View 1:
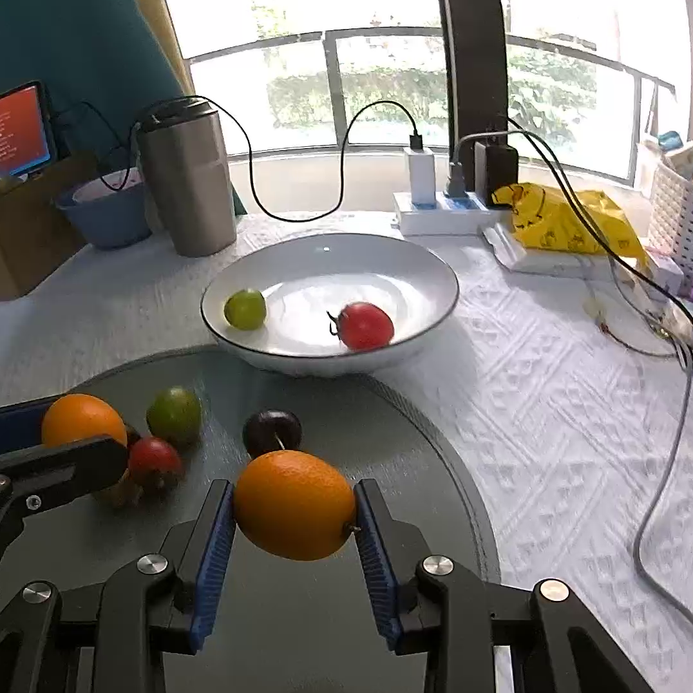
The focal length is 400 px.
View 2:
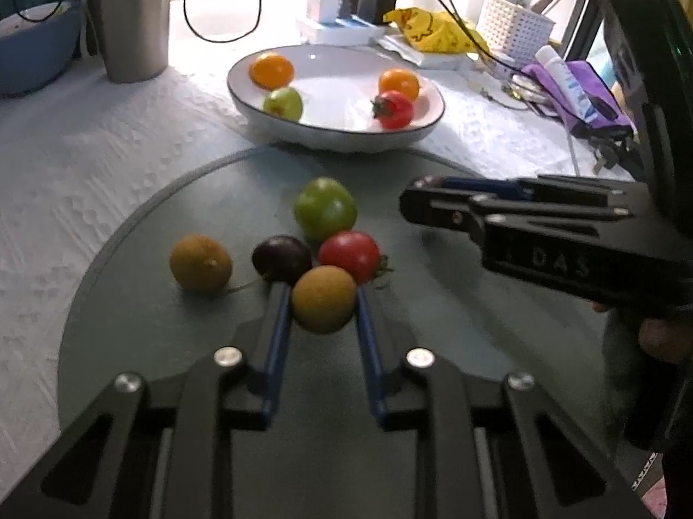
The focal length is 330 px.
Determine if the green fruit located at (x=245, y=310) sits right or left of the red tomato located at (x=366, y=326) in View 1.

left

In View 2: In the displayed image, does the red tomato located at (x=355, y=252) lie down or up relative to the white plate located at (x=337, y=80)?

down

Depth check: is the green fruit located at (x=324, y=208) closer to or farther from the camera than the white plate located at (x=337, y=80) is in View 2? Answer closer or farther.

closer

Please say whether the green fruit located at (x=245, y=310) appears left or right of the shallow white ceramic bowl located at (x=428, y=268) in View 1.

left

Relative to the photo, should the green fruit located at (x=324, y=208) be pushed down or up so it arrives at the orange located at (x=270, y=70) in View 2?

up

